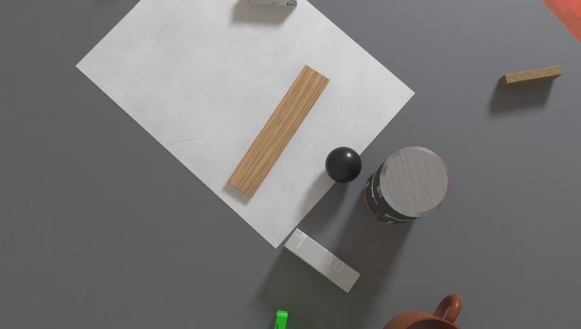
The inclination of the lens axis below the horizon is 81 degrees.
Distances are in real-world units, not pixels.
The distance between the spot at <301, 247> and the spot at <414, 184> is 5.8 inches.
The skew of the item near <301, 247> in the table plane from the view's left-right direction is 36 degrees.
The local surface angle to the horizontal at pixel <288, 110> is 0 degrees.
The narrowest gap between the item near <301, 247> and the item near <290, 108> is 2.4 inches.
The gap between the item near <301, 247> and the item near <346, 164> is 2.6 inches.
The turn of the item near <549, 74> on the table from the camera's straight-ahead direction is 77 degrees.
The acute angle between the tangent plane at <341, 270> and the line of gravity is 90 degrees.
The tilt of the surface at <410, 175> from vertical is 90 degrees.
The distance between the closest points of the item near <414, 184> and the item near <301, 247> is 2.4 inches.
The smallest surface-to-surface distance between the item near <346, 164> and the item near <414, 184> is 0.5 inches.
